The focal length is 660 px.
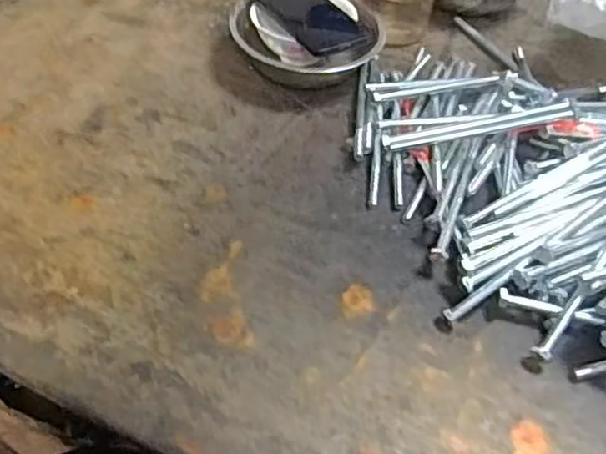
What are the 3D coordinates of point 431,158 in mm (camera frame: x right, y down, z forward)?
(133, -76, 709)

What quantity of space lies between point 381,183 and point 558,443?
0.925 ft

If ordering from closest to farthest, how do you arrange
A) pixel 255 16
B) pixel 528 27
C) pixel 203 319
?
pixel 203 319 → pixel 255 16 → pixel 528 27

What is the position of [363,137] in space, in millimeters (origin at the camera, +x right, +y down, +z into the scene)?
(63, -100, 716)

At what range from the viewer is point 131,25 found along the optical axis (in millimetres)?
847

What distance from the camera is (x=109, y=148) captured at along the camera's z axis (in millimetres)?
698

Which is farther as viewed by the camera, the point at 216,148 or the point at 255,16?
the point at 255,16

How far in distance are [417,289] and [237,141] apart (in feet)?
0.825

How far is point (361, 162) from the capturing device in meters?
0.712

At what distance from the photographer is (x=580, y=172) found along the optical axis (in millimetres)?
687

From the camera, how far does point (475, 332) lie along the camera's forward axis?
0.601m

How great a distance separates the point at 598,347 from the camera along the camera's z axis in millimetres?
593

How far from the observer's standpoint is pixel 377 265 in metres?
0.633

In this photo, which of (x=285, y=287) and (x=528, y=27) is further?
(x=528, y=27)

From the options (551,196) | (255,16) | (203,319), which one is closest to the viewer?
(203,319)

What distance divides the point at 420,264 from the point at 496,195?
0.120m

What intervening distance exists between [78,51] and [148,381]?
46.5 cm

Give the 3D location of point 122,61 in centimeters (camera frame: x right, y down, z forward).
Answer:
(-23.0, -21.1, 79.6)

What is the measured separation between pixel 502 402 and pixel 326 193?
0.251 meters

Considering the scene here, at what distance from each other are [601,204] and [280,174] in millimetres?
301

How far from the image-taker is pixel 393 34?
876mm

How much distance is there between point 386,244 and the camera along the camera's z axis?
65.2 centimetres
